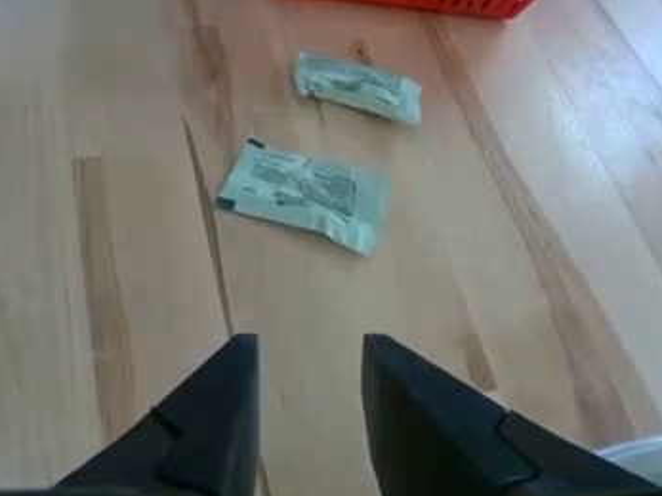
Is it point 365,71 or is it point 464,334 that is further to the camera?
point 365,71

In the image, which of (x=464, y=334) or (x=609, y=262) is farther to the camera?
(x=609, y=262)

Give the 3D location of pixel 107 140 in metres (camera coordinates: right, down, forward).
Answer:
(-0.084, -0.040, 0.226)

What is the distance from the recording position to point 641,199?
276 mm

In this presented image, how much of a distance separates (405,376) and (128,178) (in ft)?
0.533

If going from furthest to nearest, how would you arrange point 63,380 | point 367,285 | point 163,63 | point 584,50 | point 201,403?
point 584,50
point 163,63
point 367,285
point 63,380
point 201,403

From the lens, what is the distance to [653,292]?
253 mm

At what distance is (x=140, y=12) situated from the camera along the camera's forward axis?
0.855 feet

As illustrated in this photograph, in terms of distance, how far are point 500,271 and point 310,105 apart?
10.0cm

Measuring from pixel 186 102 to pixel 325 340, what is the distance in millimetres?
110

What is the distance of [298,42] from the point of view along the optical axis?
10.77 inches

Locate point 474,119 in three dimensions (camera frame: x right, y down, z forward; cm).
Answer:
(6.0, -5.5, 27.6)

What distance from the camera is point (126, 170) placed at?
0.222 metres

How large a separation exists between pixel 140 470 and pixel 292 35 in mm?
244

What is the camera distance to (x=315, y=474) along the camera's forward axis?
0.187 m

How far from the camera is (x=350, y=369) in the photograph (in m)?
0.207

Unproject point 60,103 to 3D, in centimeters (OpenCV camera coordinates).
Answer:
(-10.3, -5.5, 22.8)

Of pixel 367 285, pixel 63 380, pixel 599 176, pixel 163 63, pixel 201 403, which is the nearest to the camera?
pixel 201 403

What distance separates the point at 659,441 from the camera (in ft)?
0.727

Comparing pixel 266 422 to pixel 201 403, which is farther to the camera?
pixel 266 422

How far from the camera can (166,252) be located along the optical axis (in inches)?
8.27

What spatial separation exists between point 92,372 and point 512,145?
0.192 metres
